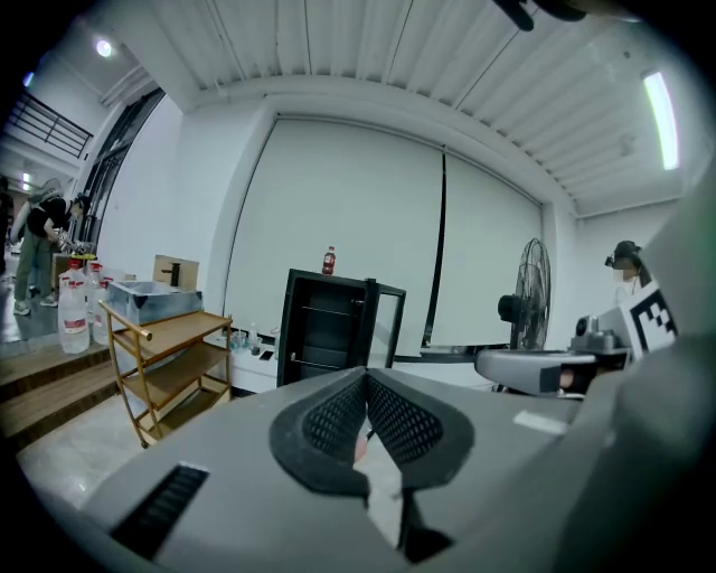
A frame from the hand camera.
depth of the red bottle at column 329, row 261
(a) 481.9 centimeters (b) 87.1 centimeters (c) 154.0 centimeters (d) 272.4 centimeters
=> (b)
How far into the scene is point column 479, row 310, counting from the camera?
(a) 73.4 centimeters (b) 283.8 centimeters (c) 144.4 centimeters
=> (c)
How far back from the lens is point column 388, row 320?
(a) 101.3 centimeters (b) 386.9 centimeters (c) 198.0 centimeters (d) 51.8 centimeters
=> (a)
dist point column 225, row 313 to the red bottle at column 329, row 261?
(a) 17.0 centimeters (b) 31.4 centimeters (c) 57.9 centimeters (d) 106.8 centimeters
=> (d)
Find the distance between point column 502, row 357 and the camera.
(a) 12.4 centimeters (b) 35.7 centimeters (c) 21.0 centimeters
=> (a)
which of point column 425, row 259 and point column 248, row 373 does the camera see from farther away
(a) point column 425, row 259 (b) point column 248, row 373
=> (a)
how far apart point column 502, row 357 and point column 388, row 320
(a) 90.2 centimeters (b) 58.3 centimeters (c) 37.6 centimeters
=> (a)
